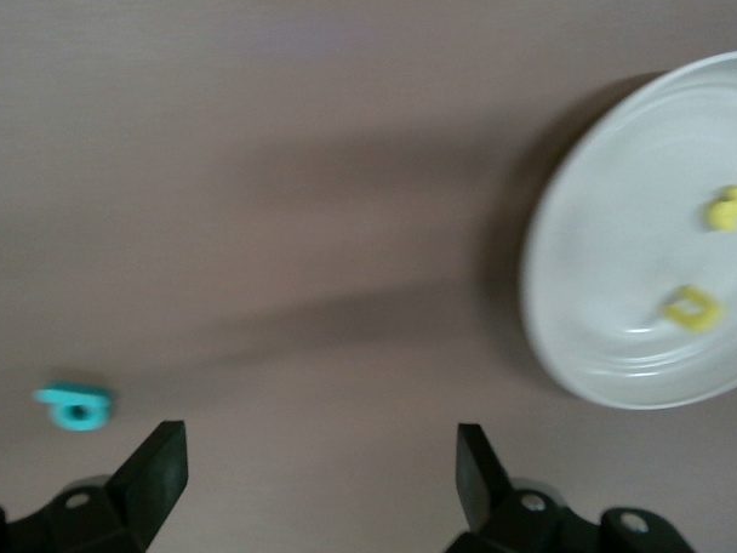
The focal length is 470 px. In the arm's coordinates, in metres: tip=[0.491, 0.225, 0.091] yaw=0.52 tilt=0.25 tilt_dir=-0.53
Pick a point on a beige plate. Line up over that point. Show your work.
Beige plate: at (621, 262)
Where the gripper would land: (312, 315)
Offset right in the image: about 0.176 m
Offset up in the image: about 0.021 m
Image right, in the arm's axes = (cos(yaw), sin(yaw)) = (cos(0.52), sin(0.52)) = (0.868, 0.497)
Image up, in the arm's axes = (-sin(yaw), cos(yaw)) = (-0.497, 0.868)
Move = offset right * image right + offset up * image up = 0.176 * (0.868, 0.497) + 0.021 * (-0.497, 0.868) = (0.142, 0.106) m
Goal = tip + move = (0.491, 0.225) + (0.142, 0.106) = (0.633, 0.331) m
Distance to move = sqrt(0.142^2 + 0.106^2) = 0.177 m
Lined up to begin with (within 0.02 m)? 0.177 >= 0.02, so no
